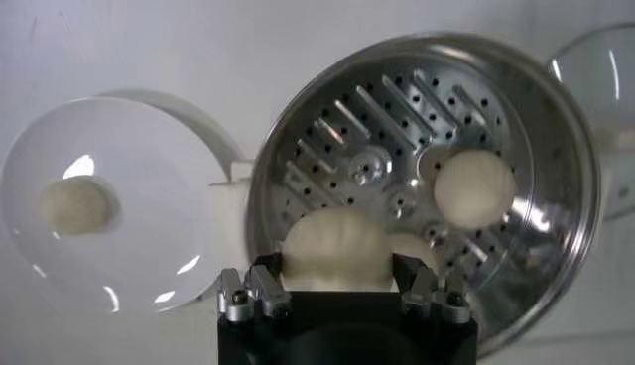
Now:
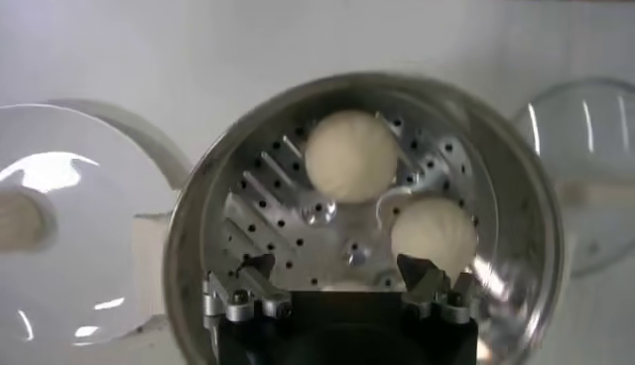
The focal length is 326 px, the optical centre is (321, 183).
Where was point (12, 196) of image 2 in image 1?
[79, 185]
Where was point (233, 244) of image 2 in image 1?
[291, 207]
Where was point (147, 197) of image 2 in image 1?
[198, 175]
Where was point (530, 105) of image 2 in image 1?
[556, 56]
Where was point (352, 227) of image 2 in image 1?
[397, 183]
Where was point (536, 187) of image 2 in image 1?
[572, 130]
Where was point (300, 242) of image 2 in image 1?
[351, 201]
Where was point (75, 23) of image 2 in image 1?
[118, 17]
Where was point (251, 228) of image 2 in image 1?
[306, 191]
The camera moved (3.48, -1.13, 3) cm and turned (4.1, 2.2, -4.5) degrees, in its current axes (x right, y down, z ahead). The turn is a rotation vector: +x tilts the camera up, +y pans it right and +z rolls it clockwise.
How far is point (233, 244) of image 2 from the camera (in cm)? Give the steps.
Same point in image 1: (291, 207)
Lens distortion: small
Without the rotation = (291, 207) rotated by (-4.1, -2.2, 4.5) degrees = (275, 228)
Shift in x = 275 - 233 = 42 px
Pixels from centre = 275 - 321 = -46 px
Depth = (focal length * move right - pixels from centre * move ahead) / shift = (326 * 3.48 - (-46) * 3) / 42 = (1134.48 - (-138)) / 42 = 1272.48 / 42 = 30.3 cm
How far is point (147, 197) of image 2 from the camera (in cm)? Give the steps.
Same point in image 1: (198, 175)
Lens distortion: small
Without the rotation = (198, 175) rotated by (-4.1, -2.2, 4.5) degrees = (184, 188)
Shift in x = 184 - 147 = 37 px
Pixels from centre = 184 - 321 = -137 px
Depth = (focal length * move right - pixels from centre * move ahead) / shift = (326 * 3.48 - (-137) * 3) / 37 = (1134.48 - (-411)) / 37 = 1545.48 / 37 = 41.8 cm
